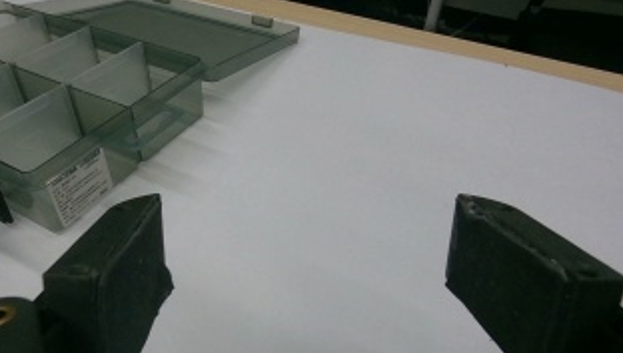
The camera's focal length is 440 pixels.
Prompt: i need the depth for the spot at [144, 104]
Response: 8.9 inches.

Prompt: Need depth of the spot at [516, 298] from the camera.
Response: 3.0 inches.

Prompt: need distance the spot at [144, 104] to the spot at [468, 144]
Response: 7.8 inches.

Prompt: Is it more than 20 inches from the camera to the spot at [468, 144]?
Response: Nope.

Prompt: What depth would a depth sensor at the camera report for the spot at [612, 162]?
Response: 11.3 inches.

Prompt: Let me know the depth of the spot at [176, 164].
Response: 9.9 inches.

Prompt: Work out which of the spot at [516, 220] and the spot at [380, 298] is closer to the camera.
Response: The spot at [516, 220].

